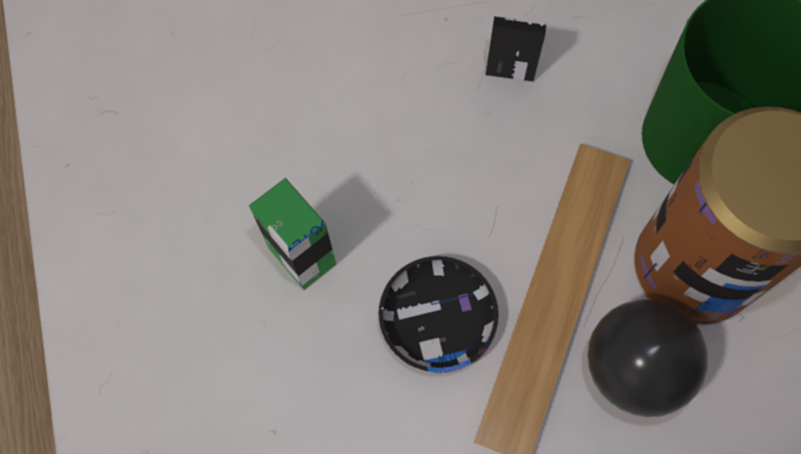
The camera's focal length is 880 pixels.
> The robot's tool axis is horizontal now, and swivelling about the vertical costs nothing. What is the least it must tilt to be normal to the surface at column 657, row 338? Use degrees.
Roughly 81 degrees
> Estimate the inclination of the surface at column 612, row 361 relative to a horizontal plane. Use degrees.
Roughly 51 degrees
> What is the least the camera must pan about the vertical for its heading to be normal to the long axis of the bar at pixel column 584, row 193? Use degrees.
Roughly 68 degrees
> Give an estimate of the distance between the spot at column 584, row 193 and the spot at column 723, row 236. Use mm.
Roughly 126 millimeters
